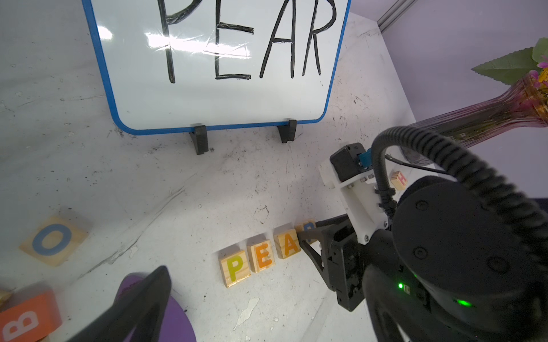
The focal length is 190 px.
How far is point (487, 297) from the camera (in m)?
0.082
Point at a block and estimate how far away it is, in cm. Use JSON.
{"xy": [235, 265], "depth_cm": 22.4}
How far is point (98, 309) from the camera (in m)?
0.175
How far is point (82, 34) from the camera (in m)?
0.230
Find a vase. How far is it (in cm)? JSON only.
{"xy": [472, 124], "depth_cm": 38.1}
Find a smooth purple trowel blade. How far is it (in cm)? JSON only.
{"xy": [175, 330], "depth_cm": 17.4}
